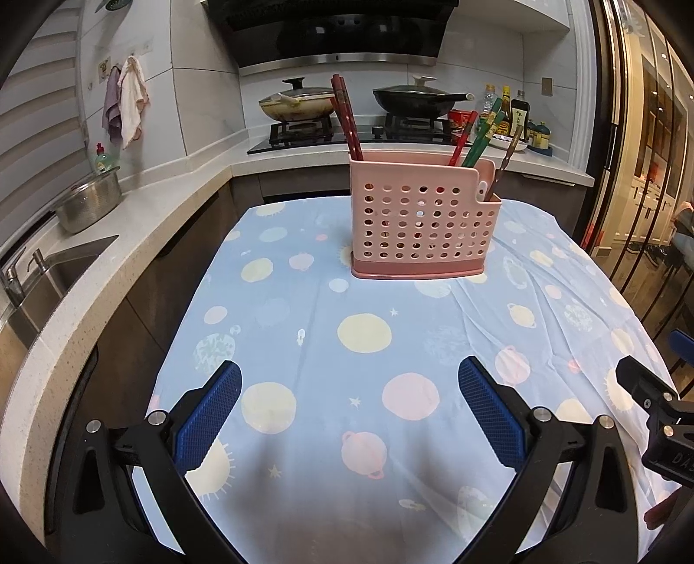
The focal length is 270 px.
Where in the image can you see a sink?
(48, 278)

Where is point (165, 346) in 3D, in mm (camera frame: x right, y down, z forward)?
(-340, 120, 403)

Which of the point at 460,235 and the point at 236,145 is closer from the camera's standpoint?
the point at 460,235

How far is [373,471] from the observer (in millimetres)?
162

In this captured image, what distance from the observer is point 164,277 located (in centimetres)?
41.4

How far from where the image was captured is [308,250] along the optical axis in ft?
1.270

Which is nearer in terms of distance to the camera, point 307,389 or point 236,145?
point 307,389

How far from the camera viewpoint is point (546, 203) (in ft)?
2.481

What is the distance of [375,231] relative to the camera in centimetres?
29.6

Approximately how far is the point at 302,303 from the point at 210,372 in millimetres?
129

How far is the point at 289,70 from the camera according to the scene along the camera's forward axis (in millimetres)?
918

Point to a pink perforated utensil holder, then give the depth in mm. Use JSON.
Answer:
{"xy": [423, 219], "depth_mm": 281}

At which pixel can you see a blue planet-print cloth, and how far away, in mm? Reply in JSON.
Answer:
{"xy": [369, 347], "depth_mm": 253}

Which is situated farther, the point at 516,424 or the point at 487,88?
the point at 487,88

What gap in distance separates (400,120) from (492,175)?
29.54 inches

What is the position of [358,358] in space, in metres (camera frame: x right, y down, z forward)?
(0.010, 0.072, 0.244)

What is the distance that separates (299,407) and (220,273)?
0.785ft

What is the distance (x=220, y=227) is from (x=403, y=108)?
2.381 feet

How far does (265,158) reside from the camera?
0.667 meters

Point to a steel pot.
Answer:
(89, 202)

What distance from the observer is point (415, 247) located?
30.8 cm
